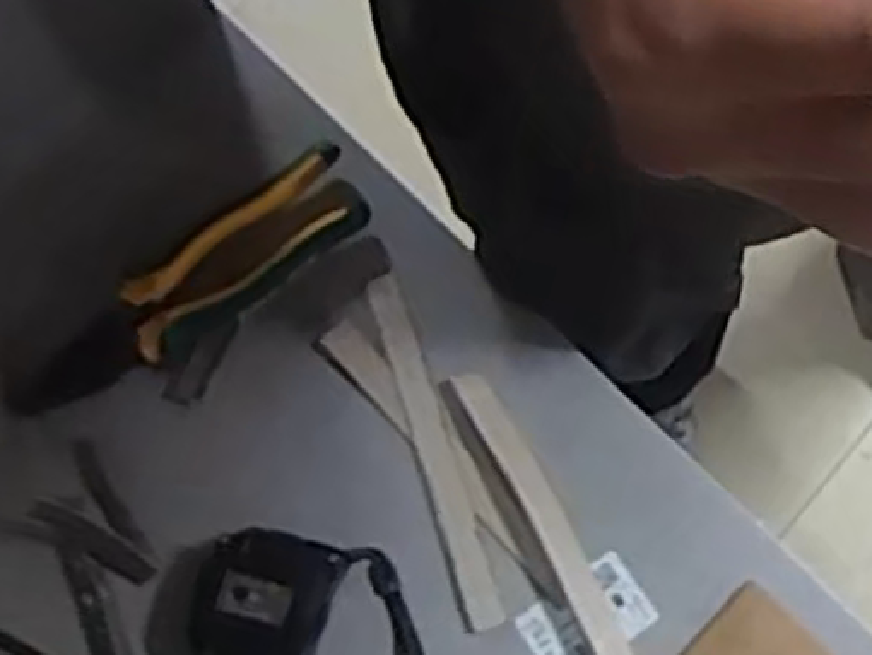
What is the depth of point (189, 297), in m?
0.658
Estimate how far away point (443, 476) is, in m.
0.654
